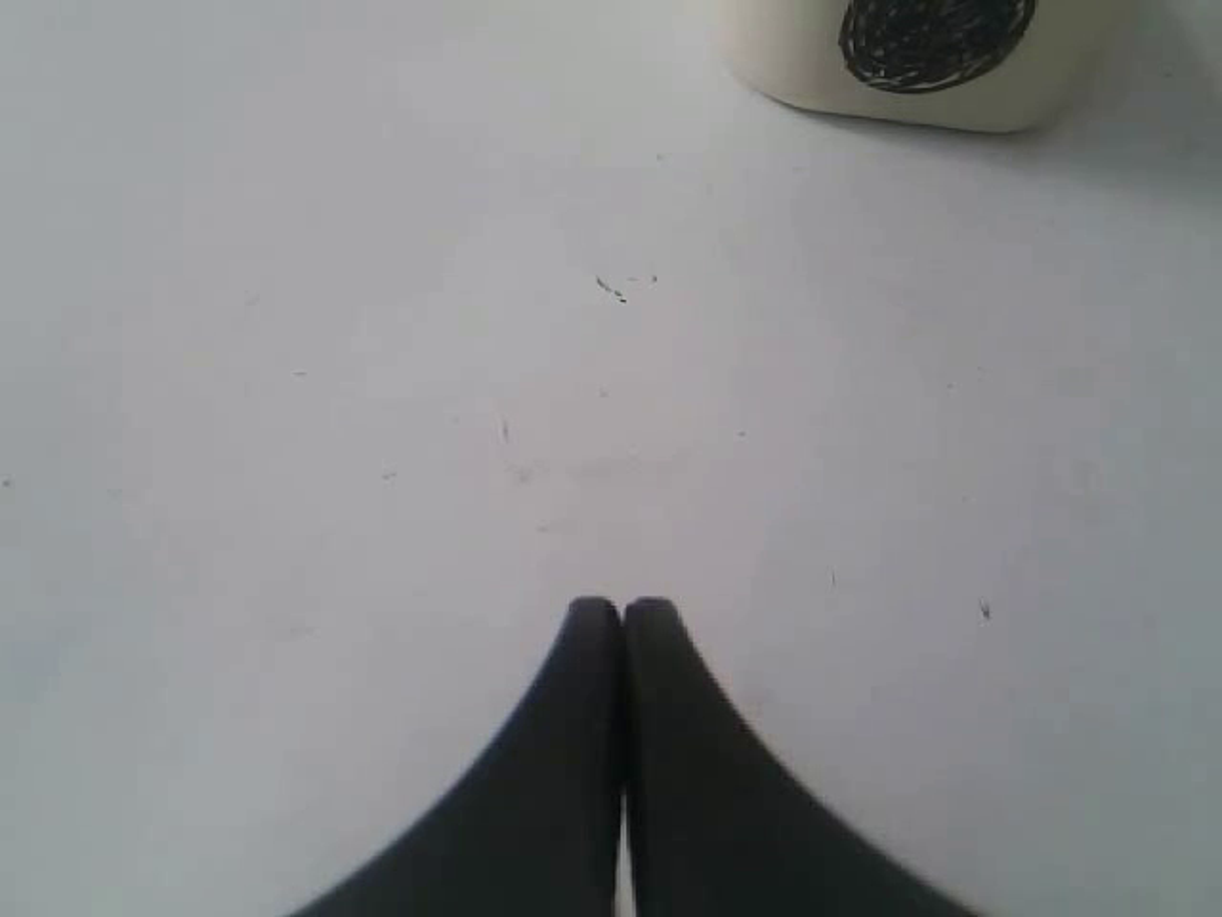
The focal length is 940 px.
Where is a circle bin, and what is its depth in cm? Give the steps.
Pixel: (936, 58)
Edge pixels: (732, 65), (1087, 65)
Size in the image = 1087 - 732 = 355 px
Physical size ≈ 13.7 cm
Distance = focal length × physical size / size in the image = 940 × 13.7 / 355 = 36.3 cm
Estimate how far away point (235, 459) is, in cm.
25.7
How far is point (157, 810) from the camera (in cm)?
20.5
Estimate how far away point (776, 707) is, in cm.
23.2
